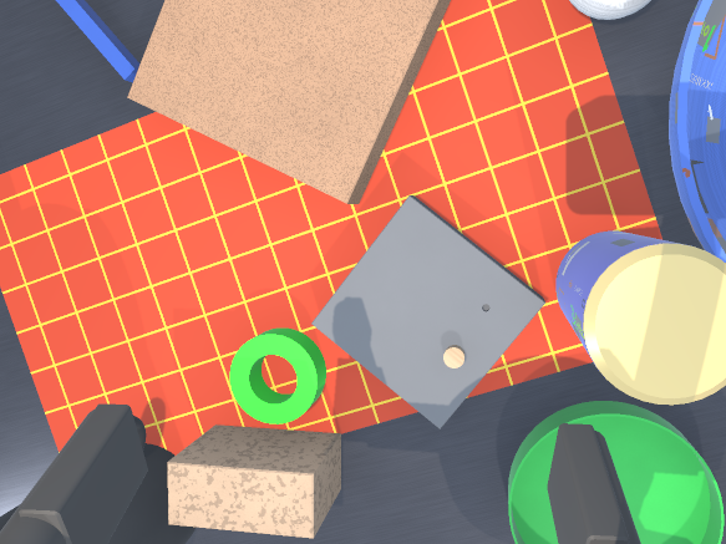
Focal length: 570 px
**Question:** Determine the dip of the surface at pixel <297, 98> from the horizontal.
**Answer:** Around 0°

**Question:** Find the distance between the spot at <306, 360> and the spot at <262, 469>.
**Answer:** Around 6.7 centimeters

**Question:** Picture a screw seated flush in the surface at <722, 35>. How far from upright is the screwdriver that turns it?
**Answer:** Around 46°

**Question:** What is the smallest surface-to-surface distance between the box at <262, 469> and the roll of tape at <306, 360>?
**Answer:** Around 1.1 centimeters

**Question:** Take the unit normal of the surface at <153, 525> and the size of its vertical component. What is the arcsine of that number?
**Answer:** Around 2°

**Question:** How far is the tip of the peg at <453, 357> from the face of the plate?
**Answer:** Around 0.6 centimeters

